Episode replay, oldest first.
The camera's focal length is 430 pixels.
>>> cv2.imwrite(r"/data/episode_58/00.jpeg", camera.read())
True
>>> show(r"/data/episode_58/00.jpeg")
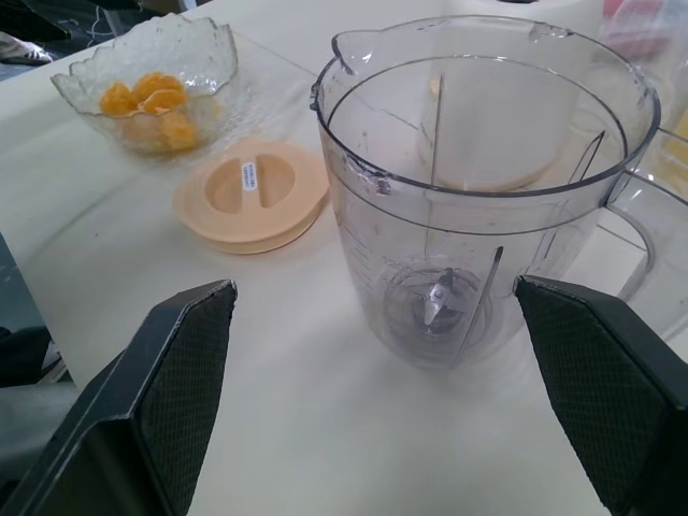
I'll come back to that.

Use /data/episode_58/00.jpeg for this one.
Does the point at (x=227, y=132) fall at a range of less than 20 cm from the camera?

No

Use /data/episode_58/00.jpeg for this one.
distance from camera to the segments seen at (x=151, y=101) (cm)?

42.9

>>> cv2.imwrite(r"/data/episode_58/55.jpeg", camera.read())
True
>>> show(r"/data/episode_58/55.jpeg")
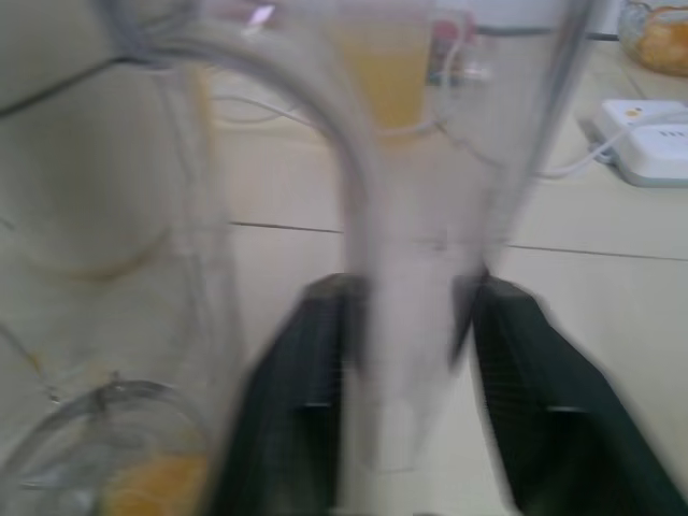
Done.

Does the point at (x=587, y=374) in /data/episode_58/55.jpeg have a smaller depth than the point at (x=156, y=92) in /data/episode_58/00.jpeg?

Yes

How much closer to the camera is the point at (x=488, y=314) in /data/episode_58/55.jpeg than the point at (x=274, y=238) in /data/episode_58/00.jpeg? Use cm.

25.4

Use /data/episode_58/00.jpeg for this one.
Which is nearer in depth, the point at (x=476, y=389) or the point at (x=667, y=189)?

point at (x=667, y=189)

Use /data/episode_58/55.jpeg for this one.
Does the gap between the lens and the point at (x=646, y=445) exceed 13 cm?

No

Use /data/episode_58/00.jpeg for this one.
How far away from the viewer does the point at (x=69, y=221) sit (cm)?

38.2

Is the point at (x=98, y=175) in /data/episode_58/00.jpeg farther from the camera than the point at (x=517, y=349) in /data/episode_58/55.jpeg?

Yes

